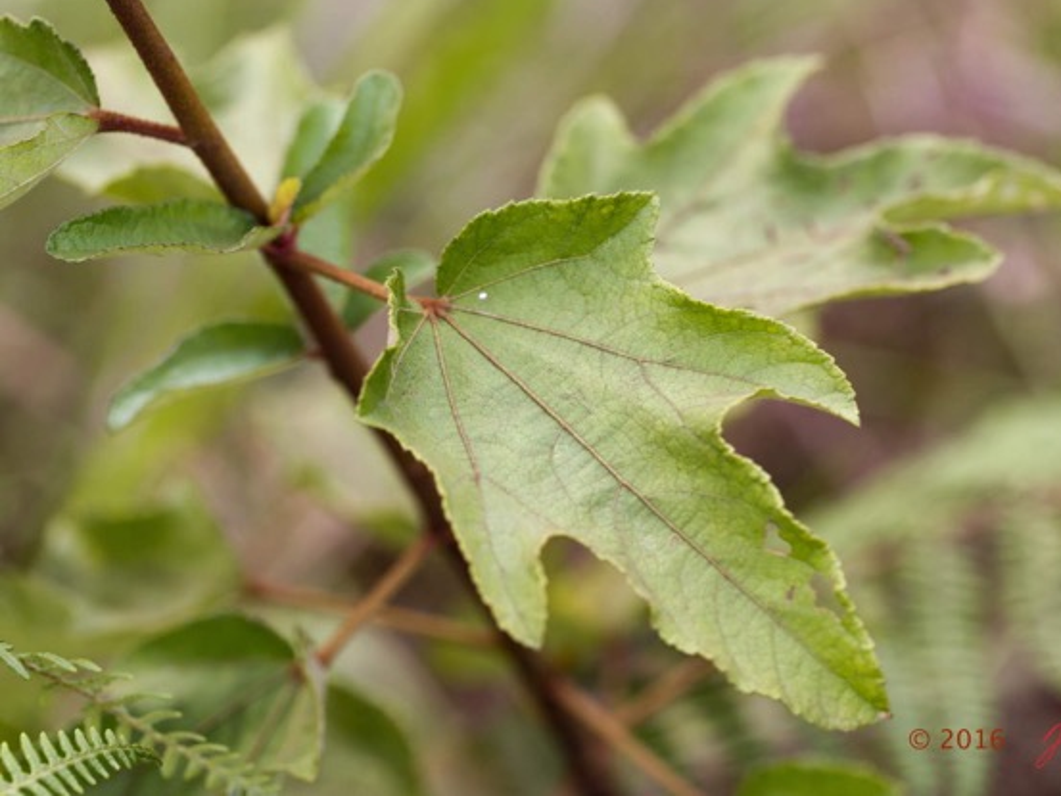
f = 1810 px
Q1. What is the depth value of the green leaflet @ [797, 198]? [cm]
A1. 28.7

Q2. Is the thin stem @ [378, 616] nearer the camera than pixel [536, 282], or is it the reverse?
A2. pixel [536, 282]

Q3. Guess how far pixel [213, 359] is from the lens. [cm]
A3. 26.7

